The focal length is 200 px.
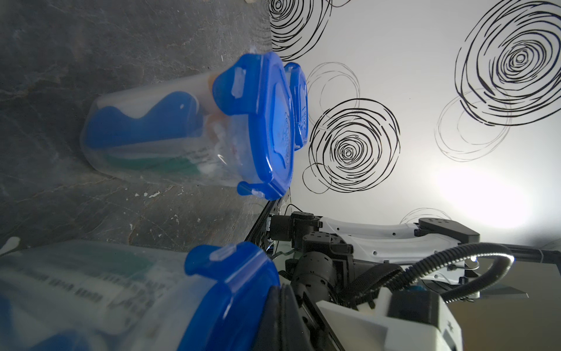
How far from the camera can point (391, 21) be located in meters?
0.563

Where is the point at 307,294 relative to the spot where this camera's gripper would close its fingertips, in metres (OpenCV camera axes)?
(0.024, 0.040, 0.067)

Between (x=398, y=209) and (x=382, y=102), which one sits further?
(x=398, y=209)

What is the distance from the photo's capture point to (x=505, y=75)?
0.545 m

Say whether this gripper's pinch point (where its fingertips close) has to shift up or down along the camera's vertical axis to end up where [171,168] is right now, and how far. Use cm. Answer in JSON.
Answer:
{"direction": "up", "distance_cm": 5.7}

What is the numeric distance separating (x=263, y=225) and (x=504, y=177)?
78.2cm

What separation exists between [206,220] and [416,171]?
70.9 centimetres

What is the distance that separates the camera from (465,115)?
1.954 feet

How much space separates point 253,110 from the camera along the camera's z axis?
9.5 cm

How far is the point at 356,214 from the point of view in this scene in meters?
0.785

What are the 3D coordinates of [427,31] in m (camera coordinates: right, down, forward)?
(0.420, -0.387, 0.552)

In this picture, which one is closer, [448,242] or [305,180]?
[448,242]

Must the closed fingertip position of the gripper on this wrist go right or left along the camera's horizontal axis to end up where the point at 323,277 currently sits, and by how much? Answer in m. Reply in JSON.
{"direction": "right", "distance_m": 0.050}

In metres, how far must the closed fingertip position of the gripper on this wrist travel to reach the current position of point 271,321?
0.029

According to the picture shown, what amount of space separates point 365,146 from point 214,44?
568 mm

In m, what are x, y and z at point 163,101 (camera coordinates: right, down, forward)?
(-0.073, -0.045, 0.124)

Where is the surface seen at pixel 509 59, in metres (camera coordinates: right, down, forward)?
(0.629, -0.301, 0.533)

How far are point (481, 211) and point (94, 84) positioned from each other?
100.6 cm

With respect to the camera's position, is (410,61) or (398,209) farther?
(398,209)

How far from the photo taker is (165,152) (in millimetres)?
126

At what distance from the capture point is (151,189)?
0.659 ft

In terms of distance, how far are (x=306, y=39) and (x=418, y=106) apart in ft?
1.331

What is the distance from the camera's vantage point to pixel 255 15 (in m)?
0.477

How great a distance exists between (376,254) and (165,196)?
0.966 ft

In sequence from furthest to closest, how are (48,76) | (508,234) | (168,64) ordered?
(508,234), (168,64), (48,76)

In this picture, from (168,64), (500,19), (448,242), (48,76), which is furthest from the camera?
(500,19)

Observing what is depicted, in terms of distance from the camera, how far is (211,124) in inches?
4.32
